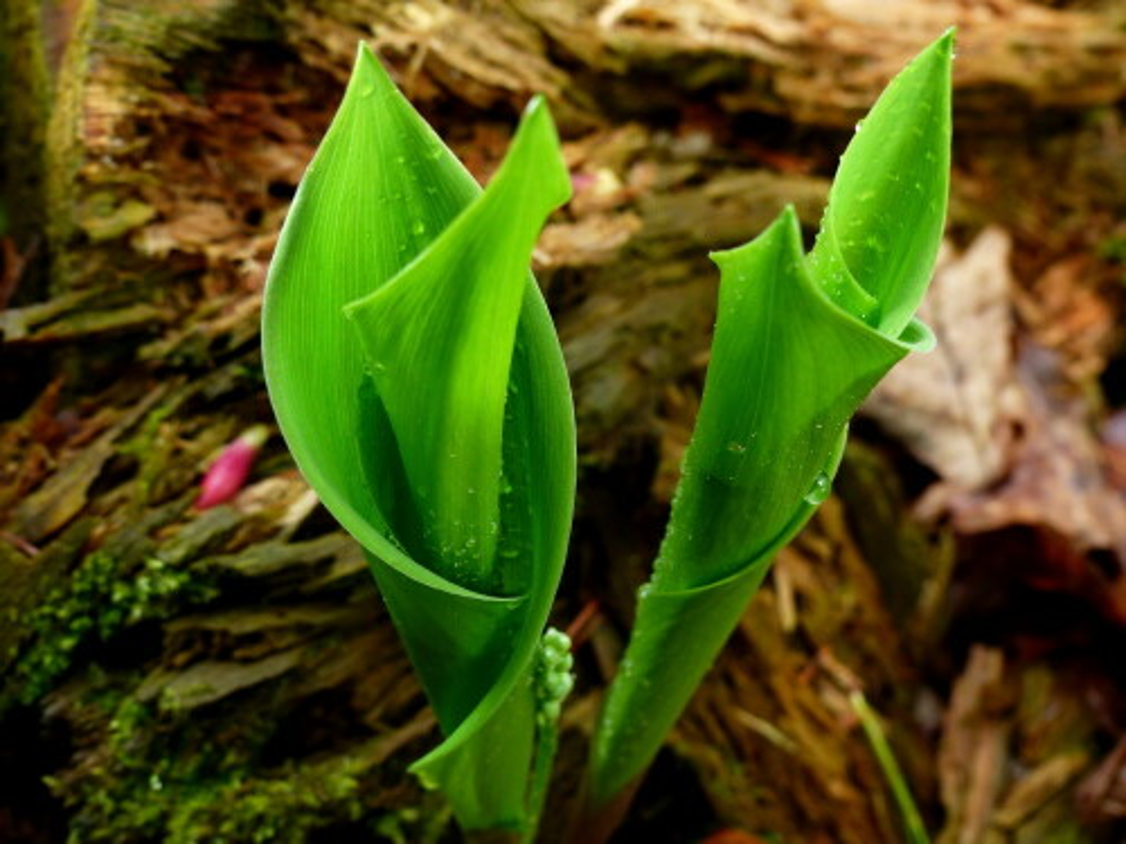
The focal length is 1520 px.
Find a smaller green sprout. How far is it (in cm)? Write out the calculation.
Pixel: (787, 397)
Opposite edges: (597, 802), (949, 32)
Span in the image = sqrt((949 - 597)^2 + (802 - 32)^2) = 847 px
Physical span: about 12.5 cm
Distance from the camera = focal length * physical span / span in the image = 1520 * 12.5 / 847 = 22.4 cm
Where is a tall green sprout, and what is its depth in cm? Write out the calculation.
Pixel: (433, 419)
Opposite edges: (365, 48), (507, 824)
Span in the image = sqrt((507 - 365)^2 + (824 - 48)^2) = 789 px
Physical span: about 11.5 cm
Distance from the camera = focal length * physical span / span in the image = 1520 * 11.5 / 789 = 22.2 cm
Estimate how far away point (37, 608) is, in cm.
27.5
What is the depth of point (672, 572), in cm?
24.7
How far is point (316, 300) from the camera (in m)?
0.222
